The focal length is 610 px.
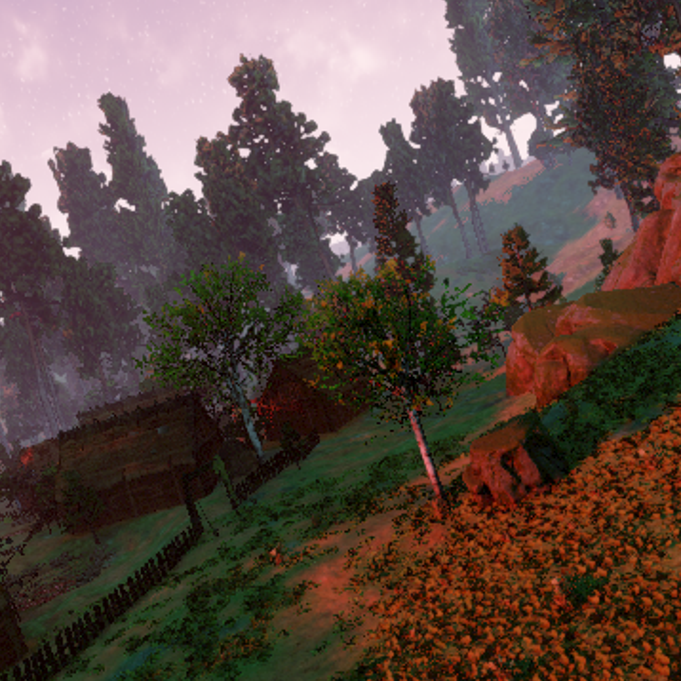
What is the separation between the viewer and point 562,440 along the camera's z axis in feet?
83.6

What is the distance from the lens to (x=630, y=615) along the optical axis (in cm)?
1457

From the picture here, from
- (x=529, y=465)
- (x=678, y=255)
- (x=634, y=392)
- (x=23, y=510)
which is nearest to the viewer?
(x=529, y=465)

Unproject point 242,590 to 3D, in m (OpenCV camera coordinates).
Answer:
(-4.26, 10.73, 25.60)

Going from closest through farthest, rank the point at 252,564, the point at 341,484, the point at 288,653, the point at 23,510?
the point at 288,653 < the point at 252,564 < the point at 341,484 < the point at 23,510

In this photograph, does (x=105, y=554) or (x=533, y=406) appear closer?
(x=533, y=406)

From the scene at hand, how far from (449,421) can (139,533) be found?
2468cm

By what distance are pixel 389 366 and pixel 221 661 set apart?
39.2ft

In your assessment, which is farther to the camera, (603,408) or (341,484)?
(341,484)

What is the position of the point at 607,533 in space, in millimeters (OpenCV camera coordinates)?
(7655, 5621, 18085)

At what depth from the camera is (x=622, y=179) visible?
76.9m

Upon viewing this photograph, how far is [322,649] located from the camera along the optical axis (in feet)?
64.9

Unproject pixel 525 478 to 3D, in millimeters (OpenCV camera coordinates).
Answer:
(6707, 5099, 22744)

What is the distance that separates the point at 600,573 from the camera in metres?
16.5

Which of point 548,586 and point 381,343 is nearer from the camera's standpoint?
point 548,586

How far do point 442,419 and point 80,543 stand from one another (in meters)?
30.0

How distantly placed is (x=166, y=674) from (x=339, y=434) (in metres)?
35.2

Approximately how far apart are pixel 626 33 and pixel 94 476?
73.5 meters

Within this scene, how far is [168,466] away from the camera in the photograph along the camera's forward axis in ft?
154

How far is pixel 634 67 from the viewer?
80992 mm

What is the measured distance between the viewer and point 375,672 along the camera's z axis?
17474mm

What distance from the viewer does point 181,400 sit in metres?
50.9

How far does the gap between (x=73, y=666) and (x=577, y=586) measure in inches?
789
